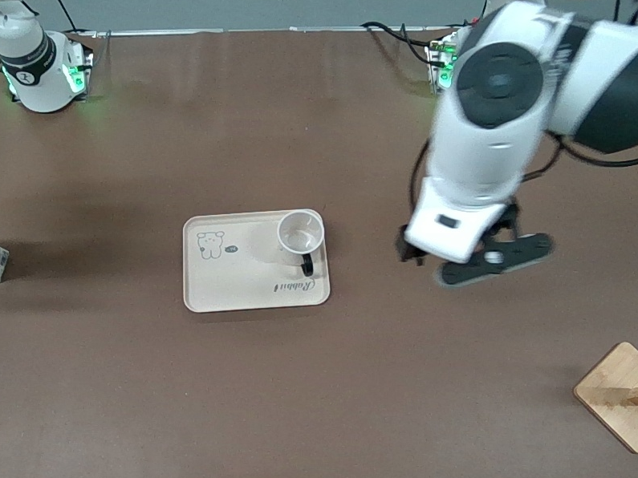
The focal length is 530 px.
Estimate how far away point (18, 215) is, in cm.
119.0
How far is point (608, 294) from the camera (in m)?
1.10
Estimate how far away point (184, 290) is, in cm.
111.3
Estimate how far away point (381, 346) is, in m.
1.07
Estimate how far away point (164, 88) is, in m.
1.30
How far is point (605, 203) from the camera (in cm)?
117.2
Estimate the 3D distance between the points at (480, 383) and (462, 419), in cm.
8.2
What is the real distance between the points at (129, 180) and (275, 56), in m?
0.48
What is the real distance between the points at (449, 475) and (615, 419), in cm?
33.6
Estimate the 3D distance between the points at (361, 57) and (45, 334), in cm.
99.0
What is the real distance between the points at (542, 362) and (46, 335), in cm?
100.8
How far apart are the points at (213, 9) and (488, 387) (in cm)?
209.8
